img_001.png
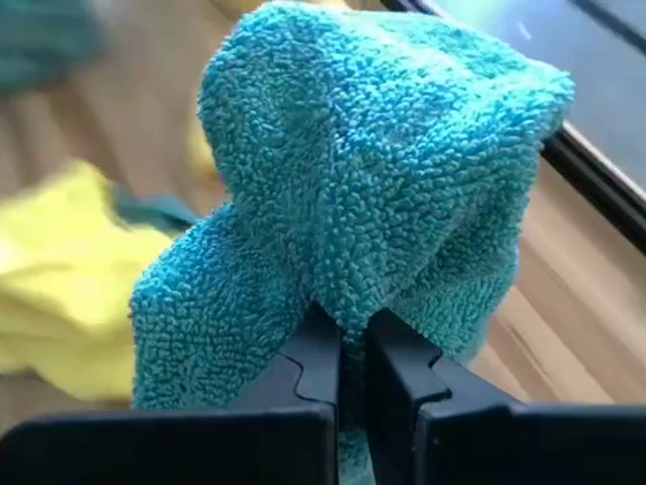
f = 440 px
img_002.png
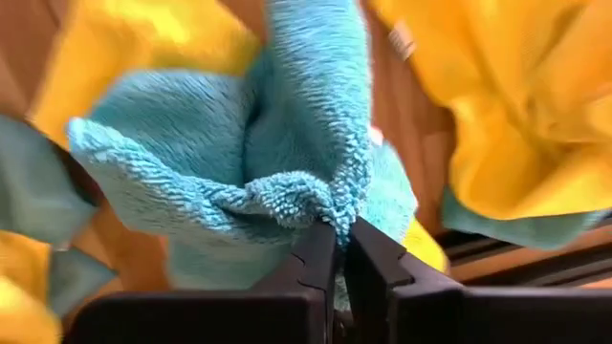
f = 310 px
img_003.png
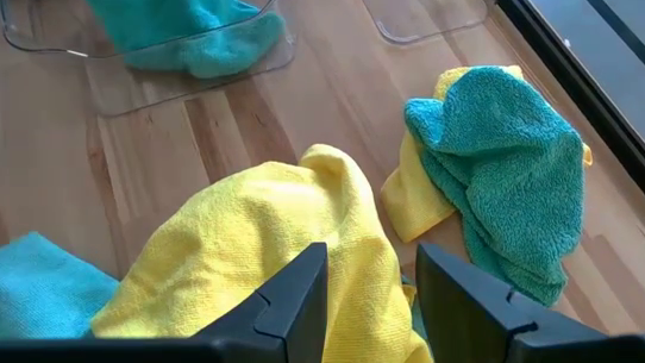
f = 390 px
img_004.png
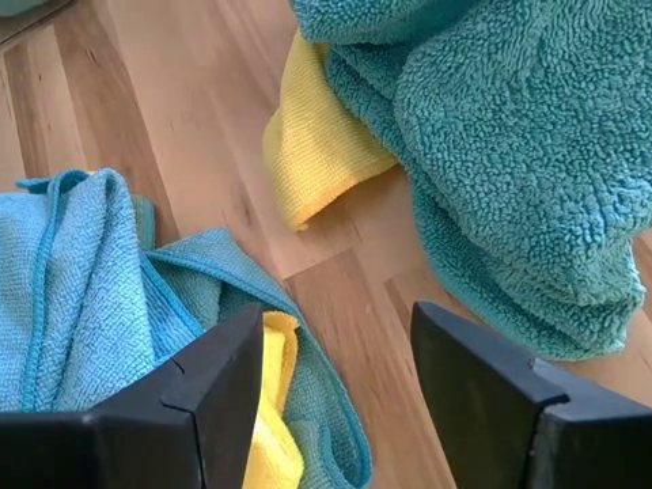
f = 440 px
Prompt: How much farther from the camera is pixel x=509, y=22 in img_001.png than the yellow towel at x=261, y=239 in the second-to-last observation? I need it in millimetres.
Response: 1381 millimeters.

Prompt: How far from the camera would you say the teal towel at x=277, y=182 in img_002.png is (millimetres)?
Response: About 108 millimeters.

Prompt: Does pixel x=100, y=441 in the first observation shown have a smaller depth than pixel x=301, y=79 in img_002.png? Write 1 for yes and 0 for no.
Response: 1

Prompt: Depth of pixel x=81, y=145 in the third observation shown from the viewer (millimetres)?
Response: About 399 millimeters.

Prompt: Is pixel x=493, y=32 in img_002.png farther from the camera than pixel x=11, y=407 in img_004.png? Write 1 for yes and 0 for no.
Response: 1

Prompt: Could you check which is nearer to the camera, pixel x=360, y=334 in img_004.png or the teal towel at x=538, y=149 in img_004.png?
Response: The teal towel at x=538, y=149 in img_004.png.

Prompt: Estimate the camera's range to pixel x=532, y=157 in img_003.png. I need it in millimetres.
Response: About 313 millimeters.

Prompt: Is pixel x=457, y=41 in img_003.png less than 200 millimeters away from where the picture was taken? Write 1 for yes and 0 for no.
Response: 0

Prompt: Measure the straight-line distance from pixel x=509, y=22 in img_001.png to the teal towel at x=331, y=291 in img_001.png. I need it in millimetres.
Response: About 1926 millimeters.

